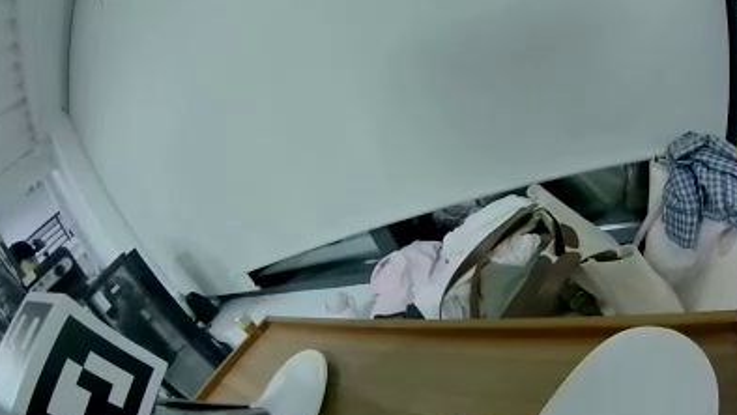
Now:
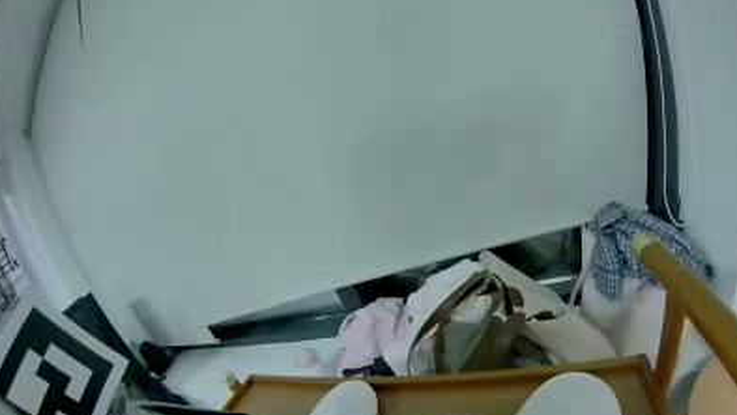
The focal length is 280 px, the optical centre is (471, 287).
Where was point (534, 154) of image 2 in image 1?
[593, 68]
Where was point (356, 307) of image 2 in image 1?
[390, 250]
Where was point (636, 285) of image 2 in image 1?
[719, 229]
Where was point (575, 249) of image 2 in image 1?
[639, 192]
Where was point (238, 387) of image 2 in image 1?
[253, 329]
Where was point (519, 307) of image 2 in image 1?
[572, 247]
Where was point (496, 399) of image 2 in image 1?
[539, 354]
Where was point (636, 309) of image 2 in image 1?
[717, 260]
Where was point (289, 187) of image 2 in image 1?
[315, 120]
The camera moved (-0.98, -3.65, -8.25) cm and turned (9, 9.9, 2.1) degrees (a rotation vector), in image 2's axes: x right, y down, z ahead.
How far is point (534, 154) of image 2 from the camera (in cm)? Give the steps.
Same point in image 1: (593, 68)
Lens distortion: too large to triangulate
Estimated depth ≈ 57.2 cm
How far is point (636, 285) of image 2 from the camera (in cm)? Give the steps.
Same point in image 1: (719, 229)
Lens distortion: too large to triangulate
Estimated depth ≈ 48.3 cm
